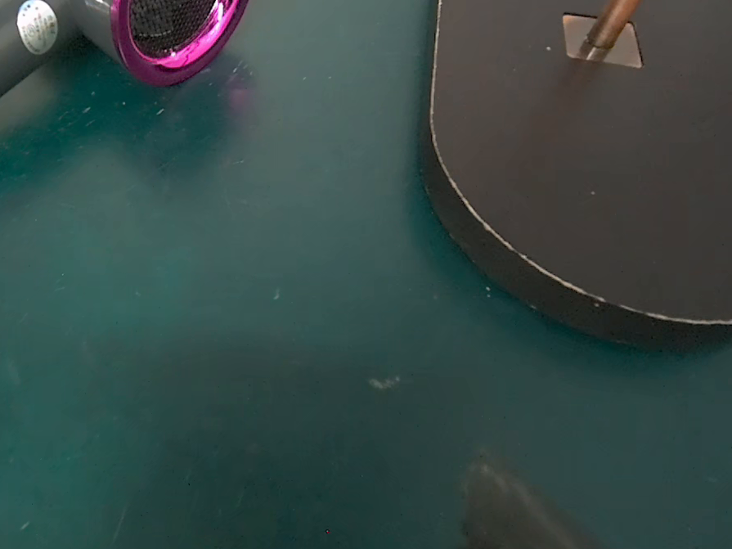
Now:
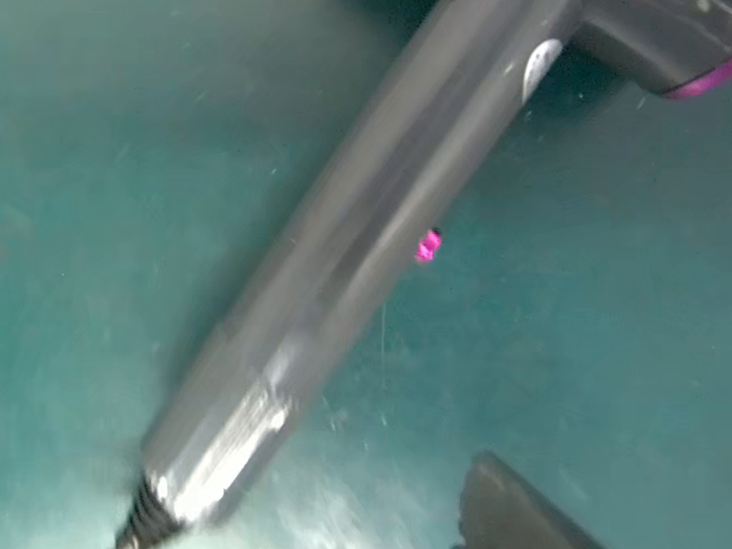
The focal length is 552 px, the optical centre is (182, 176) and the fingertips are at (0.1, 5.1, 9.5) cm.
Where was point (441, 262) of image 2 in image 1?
out of view
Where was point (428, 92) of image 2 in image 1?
out of view
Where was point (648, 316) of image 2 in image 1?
[118, 243]
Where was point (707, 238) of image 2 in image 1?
[176, 197]
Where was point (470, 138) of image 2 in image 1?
out of view
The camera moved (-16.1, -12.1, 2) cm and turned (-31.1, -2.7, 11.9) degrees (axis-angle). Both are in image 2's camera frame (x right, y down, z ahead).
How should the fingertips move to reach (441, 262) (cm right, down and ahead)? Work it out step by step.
Same point in image 1: out of view, so can't triangulate
Depth: about 17.9 cm
Right of the camera: about 8.4 cm
Down from the camera: about 2.6 cm
From the fingertips = (right, down, depth) - fingertips = (8.4, 2.6, 17.9) - (0.1, 5.1, 9.5) = (8.3, -2.5, 8.4) cm
Would the fingertips close on that exact spot? no
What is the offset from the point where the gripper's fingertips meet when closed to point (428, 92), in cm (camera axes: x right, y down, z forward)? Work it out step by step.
Same point in image 1: out of view, so can't triangulate
Depth: about 14.4 cm
Right of the camera: about 6.4 cm
Down from the camera: about -2.0 cm
From the fingertips = (right, down, depth) - fingertips = (6.4, -2.0, 14.4) - (0.1, 5.1, 9.5) = (6.3, -7.1, 4.9) cm
Would the fingertips close on that exact spot? no
